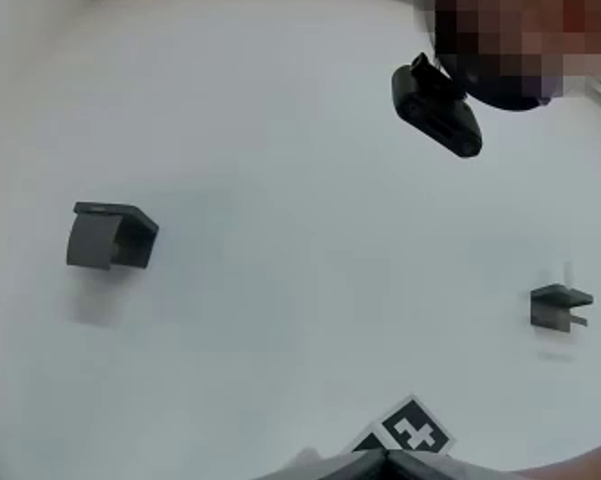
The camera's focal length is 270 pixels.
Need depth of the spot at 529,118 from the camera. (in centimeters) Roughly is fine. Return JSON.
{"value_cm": 97}
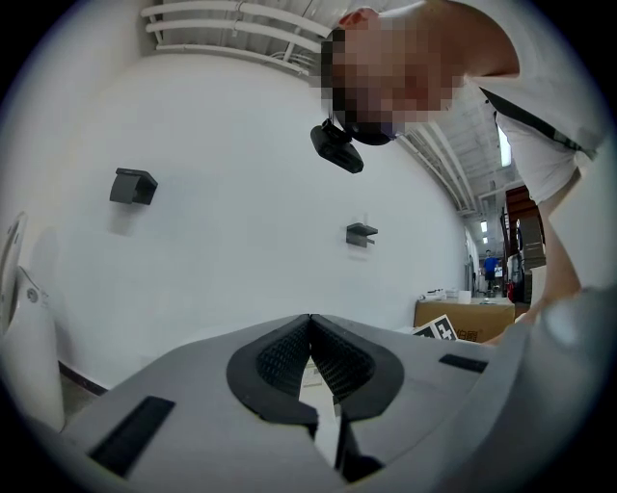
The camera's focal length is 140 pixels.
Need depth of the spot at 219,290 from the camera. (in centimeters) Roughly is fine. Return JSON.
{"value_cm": 56}
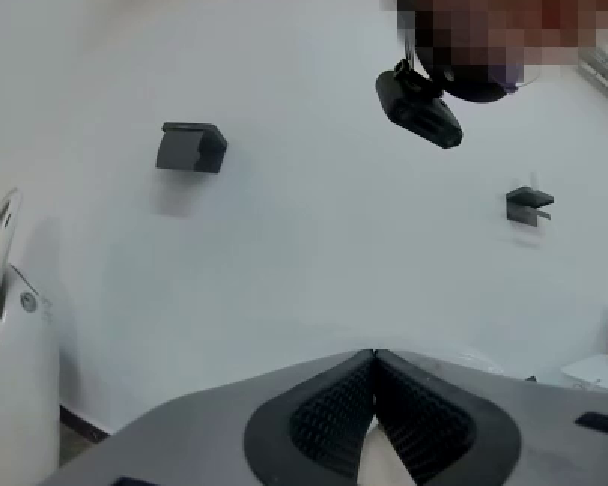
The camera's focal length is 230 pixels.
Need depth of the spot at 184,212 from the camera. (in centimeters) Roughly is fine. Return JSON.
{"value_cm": 75}
